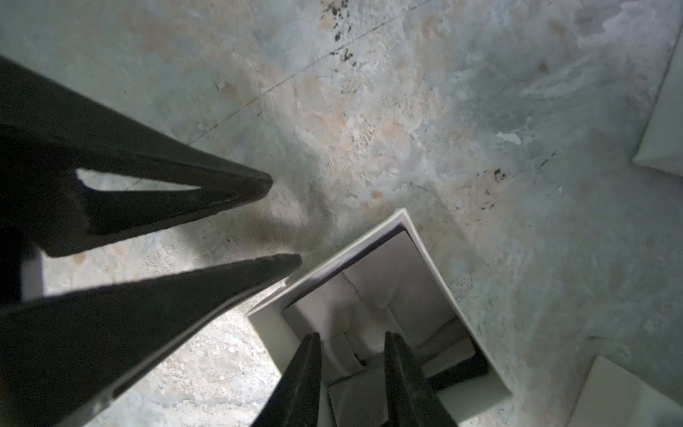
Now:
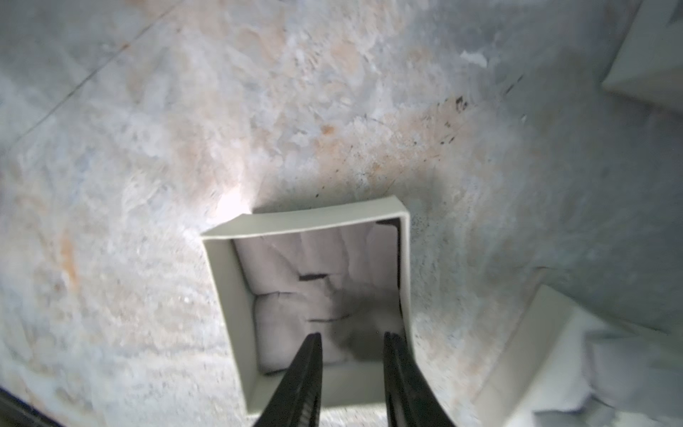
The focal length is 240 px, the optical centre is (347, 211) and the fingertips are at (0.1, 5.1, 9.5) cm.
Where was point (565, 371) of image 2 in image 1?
out of view
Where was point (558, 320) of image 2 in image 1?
[625, 400]
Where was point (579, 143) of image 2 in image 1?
[618, 212]
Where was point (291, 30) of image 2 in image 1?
[350, 115]
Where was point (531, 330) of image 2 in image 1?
[592, 409]
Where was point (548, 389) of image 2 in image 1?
out of view
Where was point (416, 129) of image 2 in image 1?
[458, 196]
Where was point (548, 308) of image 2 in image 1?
[610, 385]
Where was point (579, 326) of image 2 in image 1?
[651, 411]
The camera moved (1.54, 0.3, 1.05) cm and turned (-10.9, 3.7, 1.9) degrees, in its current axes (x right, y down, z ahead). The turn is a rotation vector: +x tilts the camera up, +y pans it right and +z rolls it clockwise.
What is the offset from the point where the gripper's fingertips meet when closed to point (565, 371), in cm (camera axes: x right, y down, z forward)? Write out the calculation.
In image 1: out of view, so can't triangulate
Depth by eye ≈ 10.3 cm
Right of the camera ≈ 9.4 cm
Down from the camera ≈ 6.4 cm
From the fingertips = (right, down, depth) - fingertips = (9.4, 6.4, 10.3) - (0.1, 5.1, 9.5) = (9.3, 1.3, 0.8) cm
Between the fingers? no
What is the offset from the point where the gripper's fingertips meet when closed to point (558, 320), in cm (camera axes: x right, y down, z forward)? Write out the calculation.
In image 1: (625, 400)
Lens distortion: small, but non-square pixels can throw off triangulation
Depth by eye ≈ 10.3 cm
Right of the camera ≈ 9.1 cm
Down from the camera ≈ 4.4 cm
From the fingertips = (right, down, depth) - fingertips = (9.1, 4.4, 10.3) - (0.1, 5.1, 9.5) = (9.0, -0.7, 0.8) cm
Between the fingers? no
